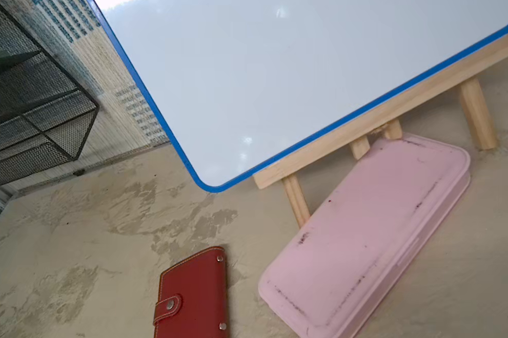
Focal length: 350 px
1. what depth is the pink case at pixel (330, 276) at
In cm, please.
28.0 centimetres.
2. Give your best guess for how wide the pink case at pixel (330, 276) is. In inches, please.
3.5 inches.
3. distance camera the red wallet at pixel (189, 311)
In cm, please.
34.2 centimetres.
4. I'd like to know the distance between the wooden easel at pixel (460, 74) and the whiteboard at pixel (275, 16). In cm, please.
15.2 centimetres.
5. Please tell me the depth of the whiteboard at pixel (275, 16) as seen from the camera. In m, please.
0.272 metres.
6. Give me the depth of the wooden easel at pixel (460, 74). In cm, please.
27.2 centimetres.
